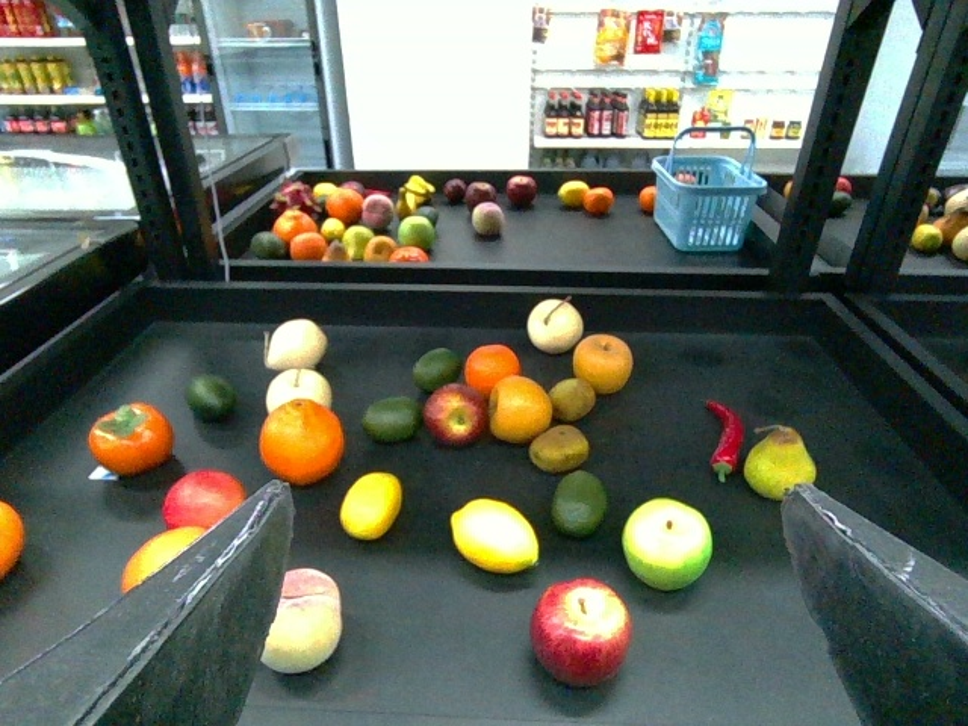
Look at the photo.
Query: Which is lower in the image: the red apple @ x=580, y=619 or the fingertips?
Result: the red apple @ x=580, y=619
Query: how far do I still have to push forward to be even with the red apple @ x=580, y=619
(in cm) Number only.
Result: 24.8
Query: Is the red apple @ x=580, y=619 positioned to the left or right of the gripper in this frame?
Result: right
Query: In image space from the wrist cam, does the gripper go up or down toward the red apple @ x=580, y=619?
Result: down
